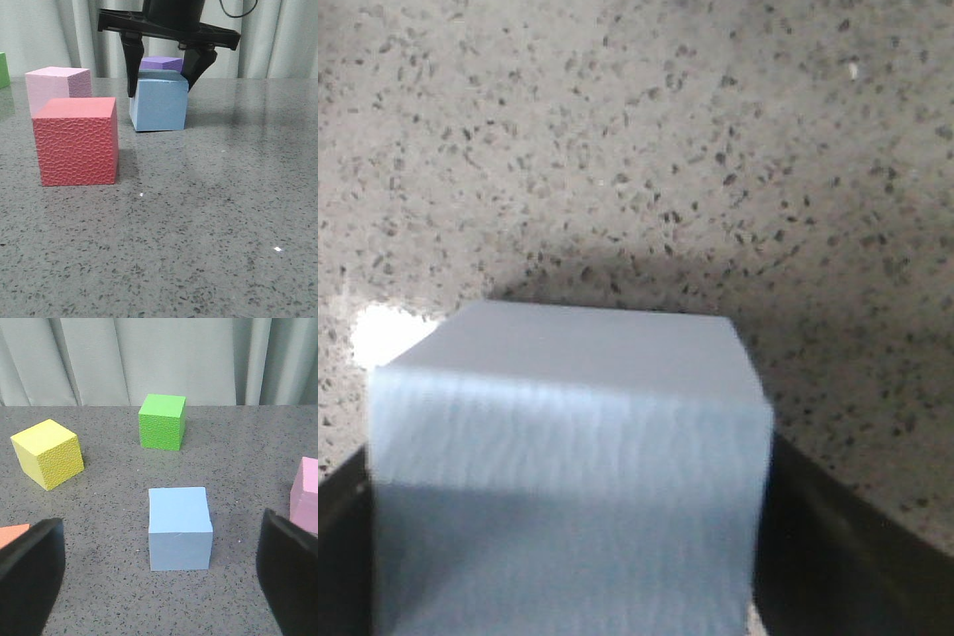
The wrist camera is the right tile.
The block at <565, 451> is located 2.2 centimeters from the end effector's fingertips.
